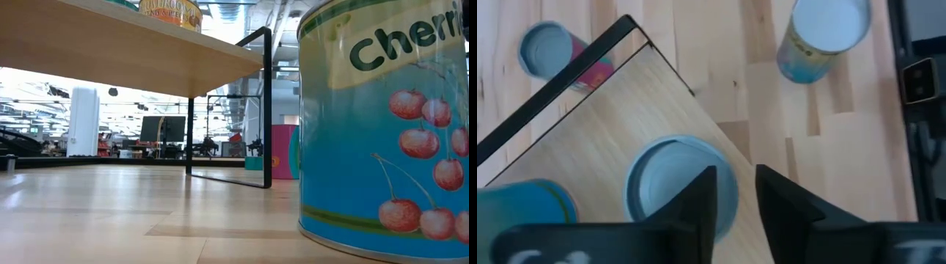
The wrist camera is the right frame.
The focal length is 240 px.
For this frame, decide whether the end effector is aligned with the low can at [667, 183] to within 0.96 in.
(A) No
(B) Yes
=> A
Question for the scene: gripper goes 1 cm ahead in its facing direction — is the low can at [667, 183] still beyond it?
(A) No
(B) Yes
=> B
